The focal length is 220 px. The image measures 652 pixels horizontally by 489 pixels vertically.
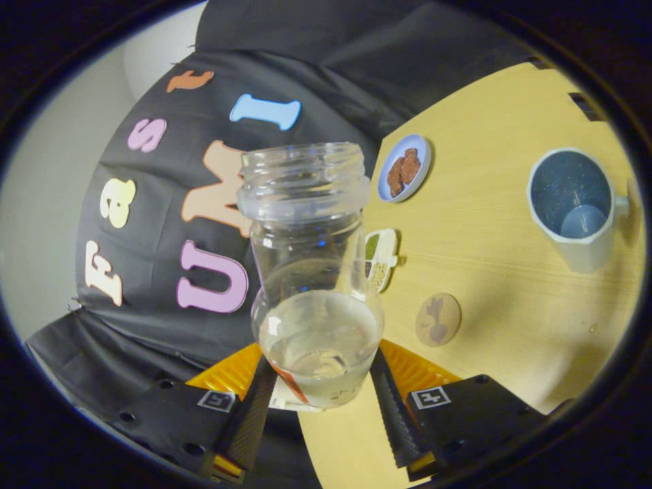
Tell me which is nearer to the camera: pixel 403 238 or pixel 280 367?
pixel 280 367

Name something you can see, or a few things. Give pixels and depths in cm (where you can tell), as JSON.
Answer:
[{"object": "round coaster", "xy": [437, 319], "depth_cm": 26.3}, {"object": "half-hidden small dish", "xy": [383, 257], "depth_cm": 44.2}, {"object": "blue plate", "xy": [404, 168], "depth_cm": 49.1}, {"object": "cup", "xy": [573, 206]}]

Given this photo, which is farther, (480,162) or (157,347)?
(157,347)

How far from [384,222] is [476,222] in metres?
0.256

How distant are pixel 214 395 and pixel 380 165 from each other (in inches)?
29.57

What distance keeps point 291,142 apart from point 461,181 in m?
0.650

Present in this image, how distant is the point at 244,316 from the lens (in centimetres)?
75.5

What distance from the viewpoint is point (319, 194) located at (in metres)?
0.064

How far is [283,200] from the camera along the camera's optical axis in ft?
0.209

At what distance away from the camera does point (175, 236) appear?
0.682 meters

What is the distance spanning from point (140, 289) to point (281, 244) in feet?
3.160

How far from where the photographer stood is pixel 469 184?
0.302m

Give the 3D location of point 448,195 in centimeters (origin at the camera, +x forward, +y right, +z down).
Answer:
(34.3, 21.6, -10.2)

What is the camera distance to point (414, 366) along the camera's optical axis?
0.311ft

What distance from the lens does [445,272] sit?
11.49 inches

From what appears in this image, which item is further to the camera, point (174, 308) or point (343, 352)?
point (174, 308)

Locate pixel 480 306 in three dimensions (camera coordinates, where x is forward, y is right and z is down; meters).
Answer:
(0.213, 0.188, 0.084)

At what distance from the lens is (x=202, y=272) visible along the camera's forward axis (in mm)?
710
